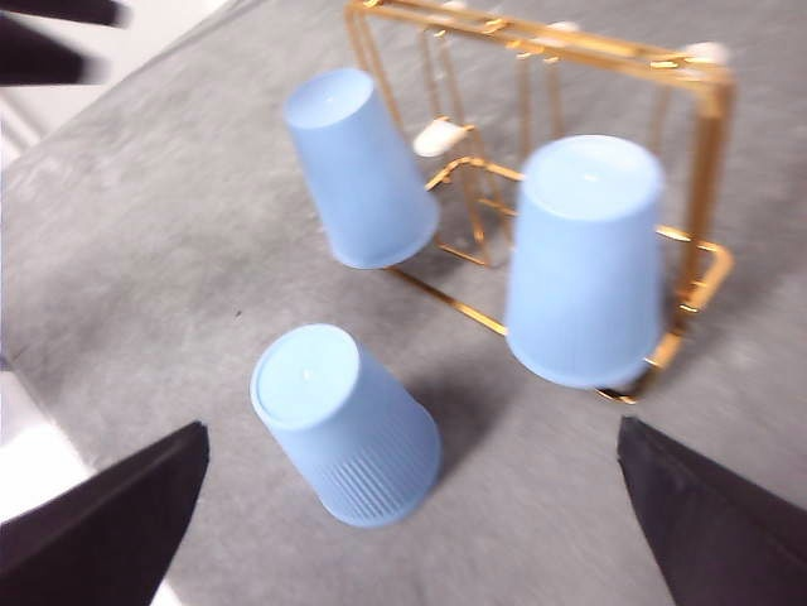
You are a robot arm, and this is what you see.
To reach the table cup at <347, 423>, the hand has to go left.
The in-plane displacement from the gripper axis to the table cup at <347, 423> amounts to 3.1 cm to the left and 7.4 cm down.
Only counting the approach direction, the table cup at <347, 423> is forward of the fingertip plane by 11.7 cm.
